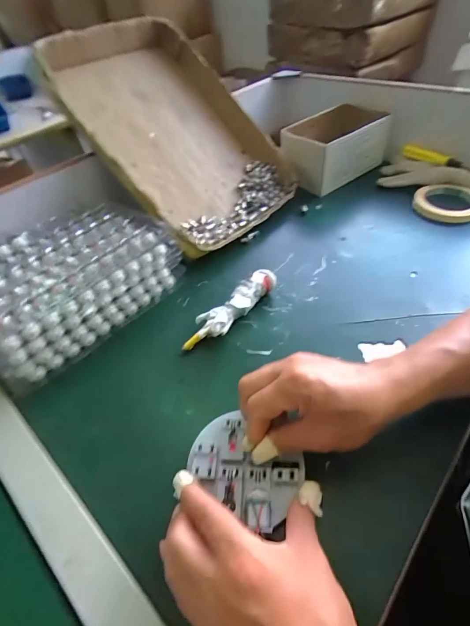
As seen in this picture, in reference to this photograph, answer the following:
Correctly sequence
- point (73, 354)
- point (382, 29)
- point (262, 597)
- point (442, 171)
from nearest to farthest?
point (262, 597) → point (73, 354) → point (442, 171) → point (382, 29)

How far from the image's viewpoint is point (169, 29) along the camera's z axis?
553 millimetres

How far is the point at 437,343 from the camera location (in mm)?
302

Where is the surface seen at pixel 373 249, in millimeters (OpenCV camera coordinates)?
(217, -99, 522)

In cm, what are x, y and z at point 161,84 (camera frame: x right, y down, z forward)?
(-12.4, -38.7, 56.3)

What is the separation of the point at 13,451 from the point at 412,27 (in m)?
2.109

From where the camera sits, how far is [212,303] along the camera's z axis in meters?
0.466

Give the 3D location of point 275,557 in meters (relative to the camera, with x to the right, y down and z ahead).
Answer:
(0.027, 0.165, 0.224)

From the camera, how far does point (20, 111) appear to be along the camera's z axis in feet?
3.685

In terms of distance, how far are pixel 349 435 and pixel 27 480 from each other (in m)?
0.303

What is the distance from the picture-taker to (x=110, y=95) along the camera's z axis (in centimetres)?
54.1

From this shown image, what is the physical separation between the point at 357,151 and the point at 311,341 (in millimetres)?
430

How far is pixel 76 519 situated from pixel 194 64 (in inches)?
26.34

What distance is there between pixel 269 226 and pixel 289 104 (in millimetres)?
421

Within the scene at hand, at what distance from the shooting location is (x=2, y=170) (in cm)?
118.8

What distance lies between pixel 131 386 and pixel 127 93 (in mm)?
478

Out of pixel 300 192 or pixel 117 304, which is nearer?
pixel 117 304

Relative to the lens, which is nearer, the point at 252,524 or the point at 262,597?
the point at 262,597

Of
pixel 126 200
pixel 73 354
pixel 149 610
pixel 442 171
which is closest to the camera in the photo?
pixel 149 610

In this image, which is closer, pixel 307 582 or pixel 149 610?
pixel 307 582

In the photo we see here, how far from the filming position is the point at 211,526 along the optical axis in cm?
23.5

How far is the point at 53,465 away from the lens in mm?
328

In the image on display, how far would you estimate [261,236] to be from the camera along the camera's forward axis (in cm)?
54.9
